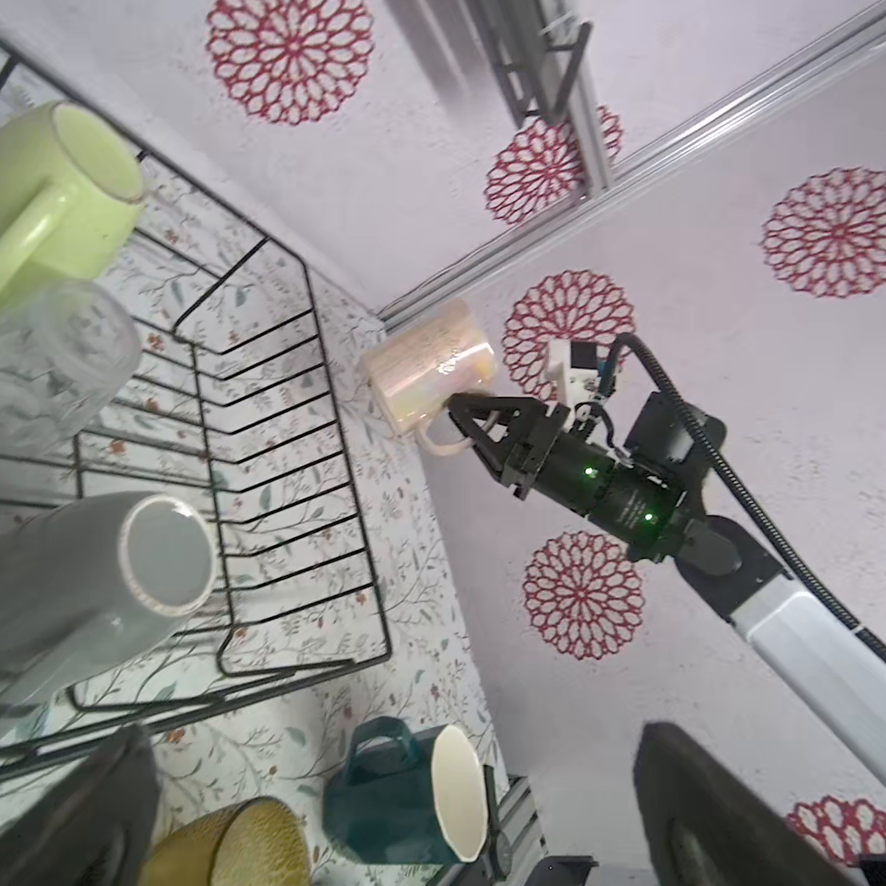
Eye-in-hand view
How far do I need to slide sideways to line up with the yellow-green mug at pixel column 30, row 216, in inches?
7.4 in left
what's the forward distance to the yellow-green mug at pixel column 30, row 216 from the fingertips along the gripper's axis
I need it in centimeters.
approximately 22.3 cm
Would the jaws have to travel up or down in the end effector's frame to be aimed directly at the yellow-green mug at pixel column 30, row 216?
up
